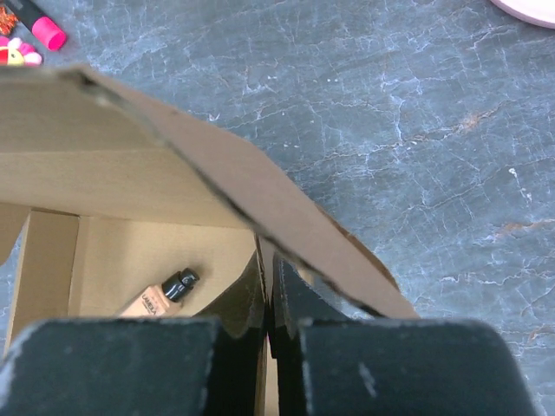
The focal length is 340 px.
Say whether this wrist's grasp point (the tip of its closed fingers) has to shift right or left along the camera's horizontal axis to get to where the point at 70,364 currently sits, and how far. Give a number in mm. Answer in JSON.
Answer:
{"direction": "left", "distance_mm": 17}

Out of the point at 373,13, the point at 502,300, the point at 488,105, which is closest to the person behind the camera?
the point at 502,300

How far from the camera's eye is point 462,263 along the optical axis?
290 mm

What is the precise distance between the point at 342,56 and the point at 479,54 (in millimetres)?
125

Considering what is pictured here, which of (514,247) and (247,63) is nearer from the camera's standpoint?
(514,247)

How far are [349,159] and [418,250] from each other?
0.336 feet

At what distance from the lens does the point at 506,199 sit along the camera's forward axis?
29.0 cm

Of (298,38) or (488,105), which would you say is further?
(298,38)

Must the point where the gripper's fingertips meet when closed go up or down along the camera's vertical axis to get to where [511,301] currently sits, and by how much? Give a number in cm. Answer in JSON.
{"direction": "down", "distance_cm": 5.6}

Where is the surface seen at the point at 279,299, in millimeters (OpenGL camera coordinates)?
(1, -24, -90)

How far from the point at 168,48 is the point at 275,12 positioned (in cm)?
12.3

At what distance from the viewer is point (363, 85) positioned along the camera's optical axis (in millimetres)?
326

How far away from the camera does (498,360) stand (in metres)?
0.031

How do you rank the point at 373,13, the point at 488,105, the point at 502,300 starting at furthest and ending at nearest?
the point at 373,13, the point at 488,105, the point at 502,300

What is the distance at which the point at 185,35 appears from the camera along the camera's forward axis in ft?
1.215

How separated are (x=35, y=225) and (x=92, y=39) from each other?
0.229 m

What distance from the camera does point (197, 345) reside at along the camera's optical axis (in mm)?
32

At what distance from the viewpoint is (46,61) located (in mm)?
398

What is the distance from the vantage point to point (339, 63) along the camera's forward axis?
0.333m

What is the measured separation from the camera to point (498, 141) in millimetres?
296

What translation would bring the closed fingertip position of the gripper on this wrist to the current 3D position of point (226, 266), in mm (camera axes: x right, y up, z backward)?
(-46, -35, -178)

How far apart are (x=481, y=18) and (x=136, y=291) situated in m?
0.424

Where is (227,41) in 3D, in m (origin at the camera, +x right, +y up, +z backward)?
(-0.052, 0.179, -0.359)

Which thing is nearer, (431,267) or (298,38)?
(431,267)

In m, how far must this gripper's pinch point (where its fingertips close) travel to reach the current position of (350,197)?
0.183

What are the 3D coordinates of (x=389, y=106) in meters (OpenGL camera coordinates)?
(0.107, 0.097, -0.318)

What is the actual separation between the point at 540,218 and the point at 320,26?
27.0 centimetres
